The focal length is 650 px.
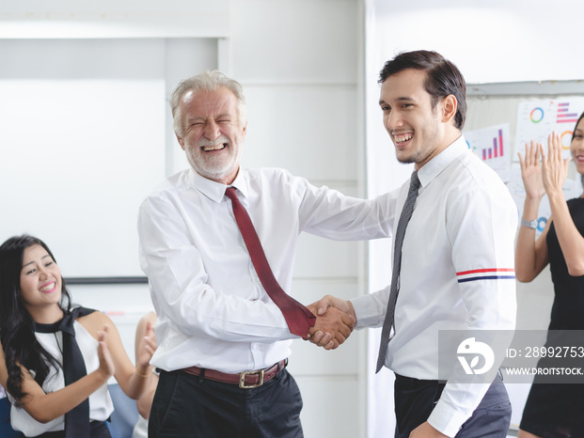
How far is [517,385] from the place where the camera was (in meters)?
3.42

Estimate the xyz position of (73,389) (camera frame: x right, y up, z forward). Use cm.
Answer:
(-79, -62, 235)

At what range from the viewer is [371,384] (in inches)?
136

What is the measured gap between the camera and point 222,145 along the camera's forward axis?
211cm

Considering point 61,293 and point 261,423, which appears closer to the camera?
point 261,423

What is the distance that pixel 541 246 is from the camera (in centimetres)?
273

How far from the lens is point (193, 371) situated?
2.04 metres

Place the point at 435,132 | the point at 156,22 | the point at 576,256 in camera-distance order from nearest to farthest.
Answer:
1. the point at 435,132
2. the point at 576,256
3. the point at 156,22

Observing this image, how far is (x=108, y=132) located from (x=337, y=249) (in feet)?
4.85

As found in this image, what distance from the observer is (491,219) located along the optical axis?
62.0 inches

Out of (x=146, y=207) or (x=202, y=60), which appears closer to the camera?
(x=146, y=207)

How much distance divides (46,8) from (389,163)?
2050 millimetres

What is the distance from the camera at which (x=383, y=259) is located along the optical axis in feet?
11.4

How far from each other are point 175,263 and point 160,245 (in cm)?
9

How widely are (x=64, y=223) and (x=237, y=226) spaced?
199 cm

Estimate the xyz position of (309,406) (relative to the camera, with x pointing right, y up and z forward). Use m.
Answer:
(0.10, -1.07, 3.70)

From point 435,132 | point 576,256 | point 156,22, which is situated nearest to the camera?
point 435,132

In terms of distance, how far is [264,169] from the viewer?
2312mm

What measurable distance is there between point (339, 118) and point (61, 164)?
1.62 metres

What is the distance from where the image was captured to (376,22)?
350 cm

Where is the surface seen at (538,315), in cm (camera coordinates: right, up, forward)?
(126, -49, 333)

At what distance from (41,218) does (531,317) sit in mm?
2738

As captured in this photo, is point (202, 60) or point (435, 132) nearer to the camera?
point (435, 132)
